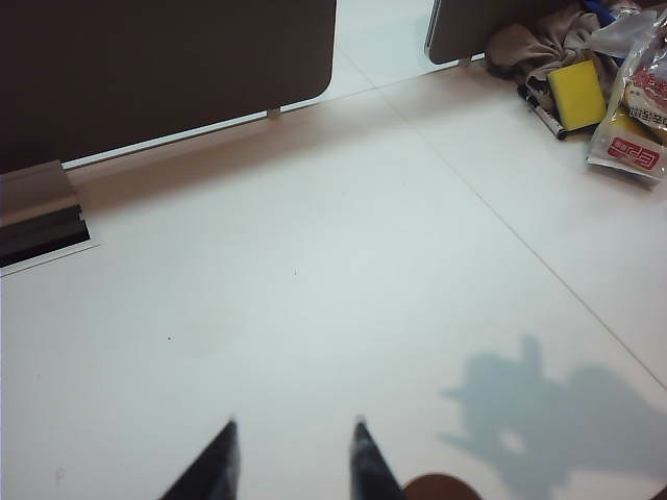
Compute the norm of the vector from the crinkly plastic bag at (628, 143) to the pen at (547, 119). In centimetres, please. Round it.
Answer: 15 centimetres
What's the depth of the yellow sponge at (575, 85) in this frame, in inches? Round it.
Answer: 31 inches
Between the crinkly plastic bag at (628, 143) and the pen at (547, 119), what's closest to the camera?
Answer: the crinkly plastic bag
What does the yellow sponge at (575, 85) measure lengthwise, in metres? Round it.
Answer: 0.10 metres
